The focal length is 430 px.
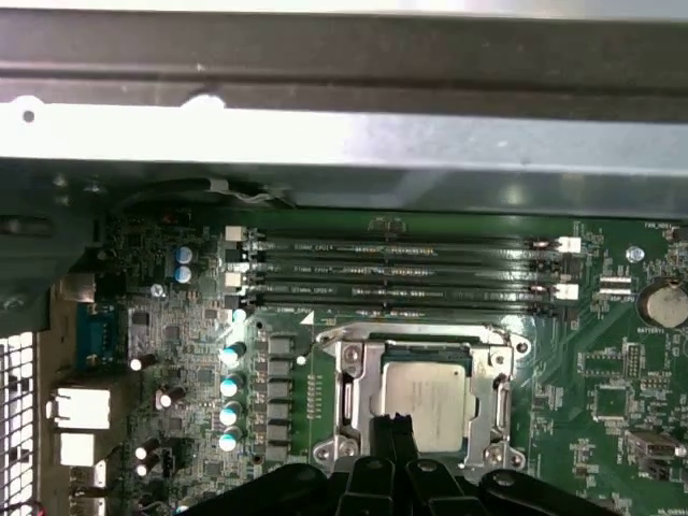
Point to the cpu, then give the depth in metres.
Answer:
(425, 399), 0.198 metres

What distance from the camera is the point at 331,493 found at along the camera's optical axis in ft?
0.31

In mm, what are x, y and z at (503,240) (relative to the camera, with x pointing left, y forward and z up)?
(-76, 201, 12)

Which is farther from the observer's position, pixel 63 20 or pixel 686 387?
pixel 686 387

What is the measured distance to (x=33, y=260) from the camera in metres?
0.14

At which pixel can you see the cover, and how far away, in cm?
(354, 396), 20.1 cm

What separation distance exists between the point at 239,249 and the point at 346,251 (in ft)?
0.16

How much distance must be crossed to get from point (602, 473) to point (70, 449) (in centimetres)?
24.6

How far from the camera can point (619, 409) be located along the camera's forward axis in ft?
0.67

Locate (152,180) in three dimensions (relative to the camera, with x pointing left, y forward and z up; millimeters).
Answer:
(64, 144, 29)

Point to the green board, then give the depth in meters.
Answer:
[601, 366], 0.205 meters

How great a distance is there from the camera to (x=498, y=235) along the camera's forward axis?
20.1 centimetres

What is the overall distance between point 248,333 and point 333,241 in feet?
0.20

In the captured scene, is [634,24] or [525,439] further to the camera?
[525,439]

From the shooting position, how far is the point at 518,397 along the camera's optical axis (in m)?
0.20

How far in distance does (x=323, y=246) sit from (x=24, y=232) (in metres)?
0.12

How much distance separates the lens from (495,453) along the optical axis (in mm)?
200

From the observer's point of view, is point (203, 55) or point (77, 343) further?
point (77, 343)

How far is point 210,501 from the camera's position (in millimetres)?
84

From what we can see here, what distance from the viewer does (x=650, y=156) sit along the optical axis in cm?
5.4
